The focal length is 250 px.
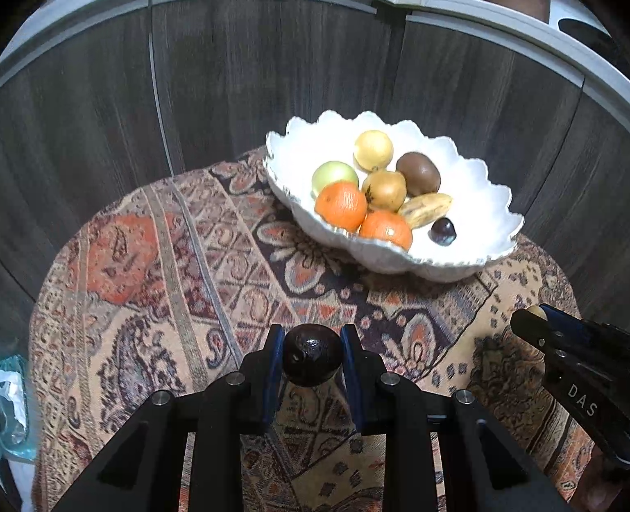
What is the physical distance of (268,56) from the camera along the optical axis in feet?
0.98

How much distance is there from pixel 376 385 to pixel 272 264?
0.16 m

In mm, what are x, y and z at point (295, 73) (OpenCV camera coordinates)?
(-33, -312, 346)

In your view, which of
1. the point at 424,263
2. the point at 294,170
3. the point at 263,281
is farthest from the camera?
the point at 294,170

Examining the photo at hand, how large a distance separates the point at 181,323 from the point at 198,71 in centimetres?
33.6

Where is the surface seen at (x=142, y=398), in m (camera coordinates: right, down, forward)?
(-0.118, 0.096, 0.122)

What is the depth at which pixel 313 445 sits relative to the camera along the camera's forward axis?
12.2 centimetres

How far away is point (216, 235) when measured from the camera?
230mm

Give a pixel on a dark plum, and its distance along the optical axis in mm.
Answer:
(313, 355), 104 mm

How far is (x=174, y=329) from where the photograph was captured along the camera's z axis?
0.16 meters

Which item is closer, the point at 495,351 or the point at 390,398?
the point at 390,398

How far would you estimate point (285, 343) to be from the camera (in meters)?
0.11

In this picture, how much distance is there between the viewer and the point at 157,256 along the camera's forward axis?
20.6 cm

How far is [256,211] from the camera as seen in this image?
0.26 meters

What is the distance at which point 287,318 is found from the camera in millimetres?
182

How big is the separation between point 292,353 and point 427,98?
1.620ft

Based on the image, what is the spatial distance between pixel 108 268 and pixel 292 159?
22.6cm

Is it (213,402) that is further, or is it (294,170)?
(294,170)
